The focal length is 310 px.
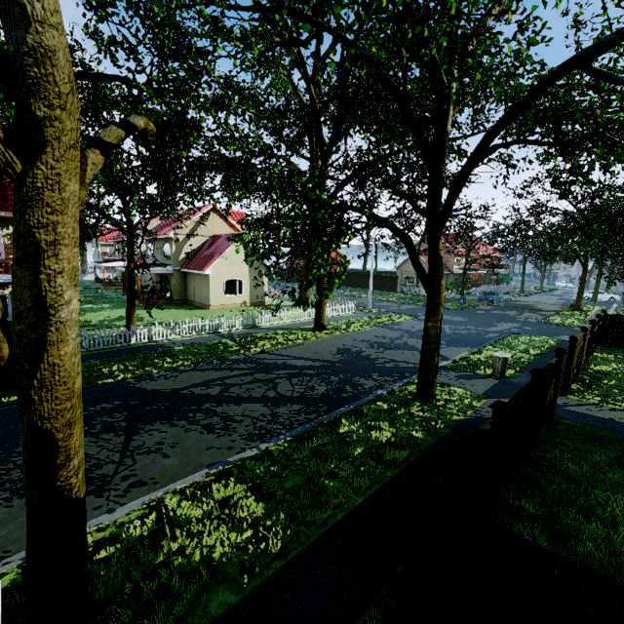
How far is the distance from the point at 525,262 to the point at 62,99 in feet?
212

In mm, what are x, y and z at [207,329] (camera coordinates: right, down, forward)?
(-6315, 1028, 18797)

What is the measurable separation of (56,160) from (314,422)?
842cm

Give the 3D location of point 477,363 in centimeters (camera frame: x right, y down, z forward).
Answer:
(788, 244, 1488)

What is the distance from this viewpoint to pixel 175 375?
41.3ft

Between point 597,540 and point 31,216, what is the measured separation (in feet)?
29.8

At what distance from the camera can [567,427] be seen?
9.12 m

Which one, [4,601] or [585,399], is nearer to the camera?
[4,601]

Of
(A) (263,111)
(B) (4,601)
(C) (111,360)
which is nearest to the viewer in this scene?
(B) (4,601)

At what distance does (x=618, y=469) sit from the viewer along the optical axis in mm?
7152

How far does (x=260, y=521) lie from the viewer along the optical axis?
18.4 ft

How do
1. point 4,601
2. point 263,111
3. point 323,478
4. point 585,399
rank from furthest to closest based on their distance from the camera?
1. point 263,111
2. point 585,399
3. point 323,478
4. point 4,601

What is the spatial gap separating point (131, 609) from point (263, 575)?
1.78m

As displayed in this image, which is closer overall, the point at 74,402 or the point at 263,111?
the point at 74,402

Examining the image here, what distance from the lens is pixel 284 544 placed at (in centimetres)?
515

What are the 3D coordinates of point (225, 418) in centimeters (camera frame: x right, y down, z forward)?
(-259, 321, 938)

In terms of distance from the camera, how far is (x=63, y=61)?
2850 millimetres

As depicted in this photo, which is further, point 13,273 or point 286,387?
point 286,387

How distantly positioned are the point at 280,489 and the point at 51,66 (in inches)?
281

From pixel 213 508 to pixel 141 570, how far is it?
54.7 inches

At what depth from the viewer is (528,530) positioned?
5.33 m

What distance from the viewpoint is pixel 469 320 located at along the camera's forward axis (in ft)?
89.0

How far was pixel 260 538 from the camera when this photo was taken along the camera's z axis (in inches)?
209
